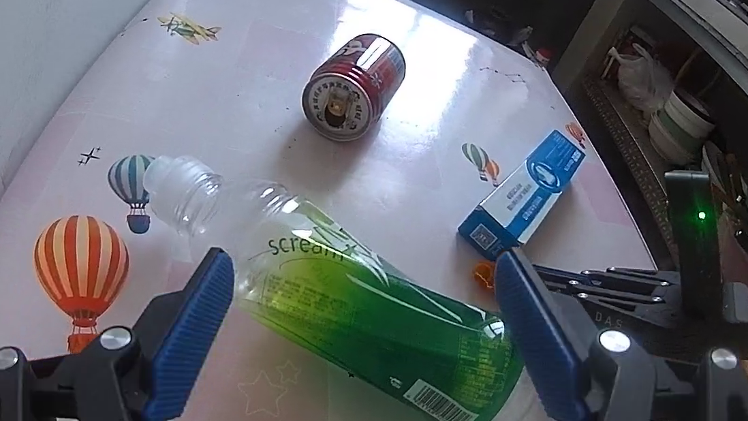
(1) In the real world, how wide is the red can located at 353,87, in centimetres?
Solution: about 5.8 centimetres
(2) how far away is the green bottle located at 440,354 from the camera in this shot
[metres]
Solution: about 0.169 metres
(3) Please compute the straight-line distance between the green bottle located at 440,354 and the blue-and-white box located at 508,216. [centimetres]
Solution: about 15.2 centimetres
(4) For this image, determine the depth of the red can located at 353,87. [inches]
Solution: about 12.2 inches
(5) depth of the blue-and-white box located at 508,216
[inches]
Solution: about 11.6 inches
